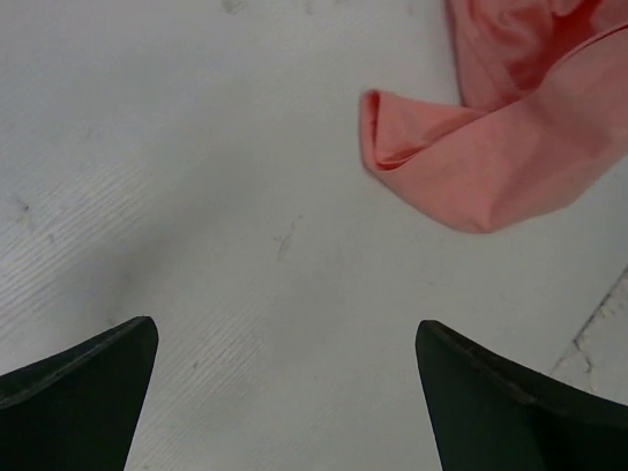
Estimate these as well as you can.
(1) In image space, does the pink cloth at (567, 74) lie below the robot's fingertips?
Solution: no
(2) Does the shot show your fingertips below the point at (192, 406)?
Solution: no
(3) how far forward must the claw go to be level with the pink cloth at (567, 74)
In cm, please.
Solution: 23.7
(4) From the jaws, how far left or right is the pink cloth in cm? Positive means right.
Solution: 19.5
